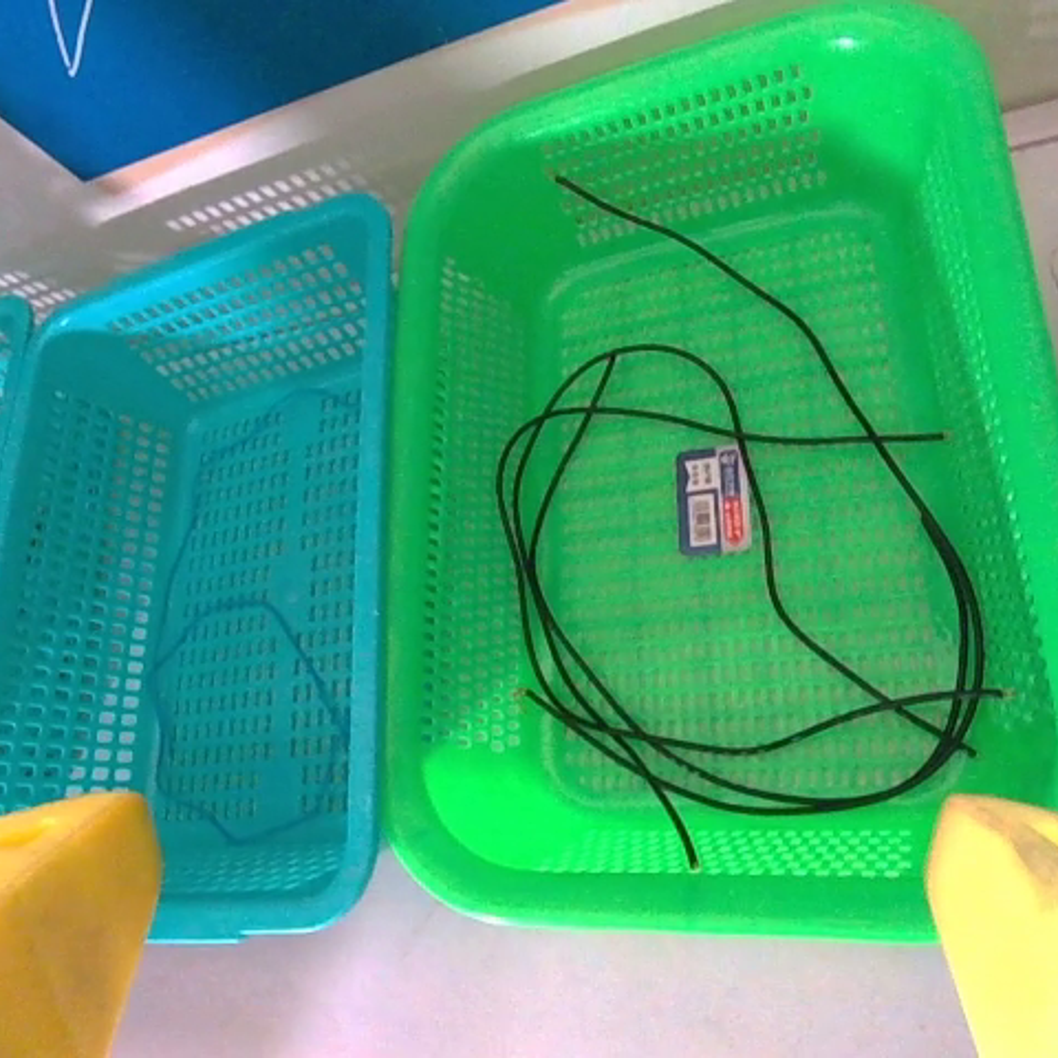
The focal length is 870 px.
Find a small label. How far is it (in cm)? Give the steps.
Pixel: (715, 527)
Edges: (713, 450), (713, 554)
Apparent span = 554 - 450 = 104 px
Actual span ≈ 5.2 cm
Distance = focal length · actual span / apparent span = 870 · 5.2 / 104 = 43.5 cm
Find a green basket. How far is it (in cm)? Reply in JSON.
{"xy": [827, 144], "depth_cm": 41.8}
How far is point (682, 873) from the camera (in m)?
0.299
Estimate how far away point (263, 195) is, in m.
0.525
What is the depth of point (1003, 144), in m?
0.322
